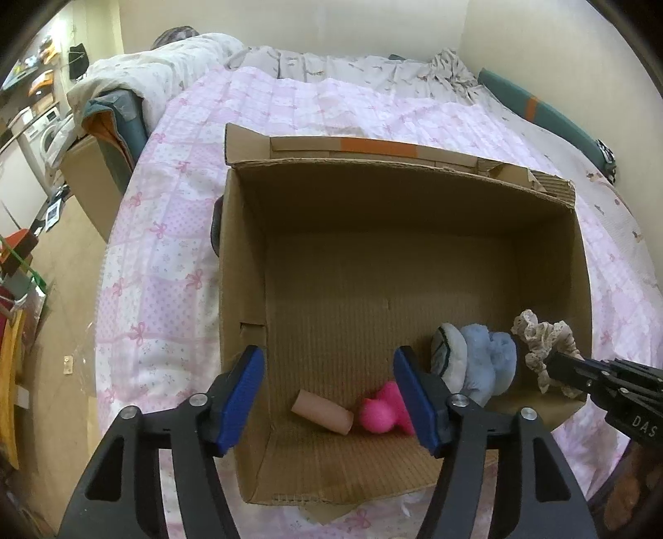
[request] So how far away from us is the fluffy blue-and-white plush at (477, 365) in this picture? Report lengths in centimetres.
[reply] approximately 17.0 cm
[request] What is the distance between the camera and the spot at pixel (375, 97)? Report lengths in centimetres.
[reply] approximately 59.6 cm
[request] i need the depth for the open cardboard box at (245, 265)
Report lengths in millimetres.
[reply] approximately 147 mm
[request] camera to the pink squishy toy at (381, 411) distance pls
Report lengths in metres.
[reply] approximately 0.172 m
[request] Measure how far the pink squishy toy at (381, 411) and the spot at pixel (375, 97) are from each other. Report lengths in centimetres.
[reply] approximately 77.2 cm
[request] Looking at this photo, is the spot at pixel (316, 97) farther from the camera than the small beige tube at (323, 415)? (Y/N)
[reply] Y
